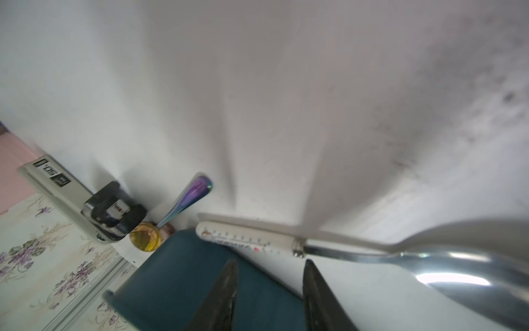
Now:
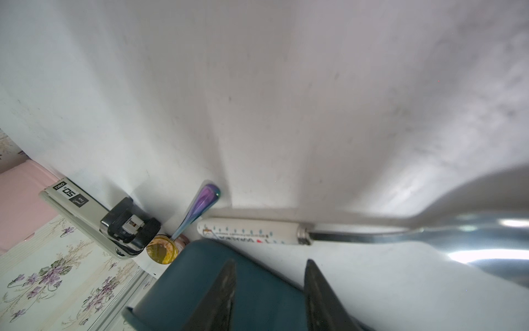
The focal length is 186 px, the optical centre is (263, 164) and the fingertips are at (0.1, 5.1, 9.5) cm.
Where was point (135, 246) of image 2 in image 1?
[118, 231]
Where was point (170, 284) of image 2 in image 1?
[153, 273]
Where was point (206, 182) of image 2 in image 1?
[199, 174]
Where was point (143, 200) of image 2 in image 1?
[130, 186]
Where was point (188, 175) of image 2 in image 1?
[181, 165]
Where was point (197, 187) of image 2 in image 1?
[189, 178]
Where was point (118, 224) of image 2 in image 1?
[102, 208]
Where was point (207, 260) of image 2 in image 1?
[196, 252]
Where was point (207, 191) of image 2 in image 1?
[198, 182]
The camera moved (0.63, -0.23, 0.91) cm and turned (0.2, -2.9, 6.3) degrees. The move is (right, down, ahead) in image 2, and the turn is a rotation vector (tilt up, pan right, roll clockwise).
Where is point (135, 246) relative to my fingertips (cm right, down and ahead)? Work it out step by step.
In image 1: (118, 231)
Lens distortion: small
Without the rotation = (118, 231) rotated by (-0.2, 2.9, -6.3) degrees = (140, 244)
Disparity in x = 140 − 135 = 5 px, too small to triangulate
Estimated depth ≈ 18.6 cm
Right of the camera ≈ -12.9 cm
Down from the camera ≈ 7.6 cm
From the fingertips = (right, down, depth) − fingertips = (-12.9, 7.6, 18.6) − (0.1, 5.1, 9.5) = (-13.0, 2.5, 9.1) cm
Is that point where the fingertips would close? no
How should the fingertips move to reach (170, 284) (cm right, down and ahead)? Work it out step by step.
In image 1: (153, 273)
Lens distortion: small
Without the rotation = (153, 273) rotated by (-0.2, 2.9, -6.3) degrees = (177, 282)
Disparity in x = 177 − 170 = 7 px, too small to triangulate
Estimated depth ≈ 12.2 cm
Right of the camera ≈ -6.2 cm
Down from the camera ≈ 7.4 cm
From the fingertips = (right, down, depth) − fingertips = (-6.2, 7.4, 12.2) − (0.1, 5.1, 9.5) = (-6.3, 2.3, 2.7) cm
Is that point where the fingertips would close? no
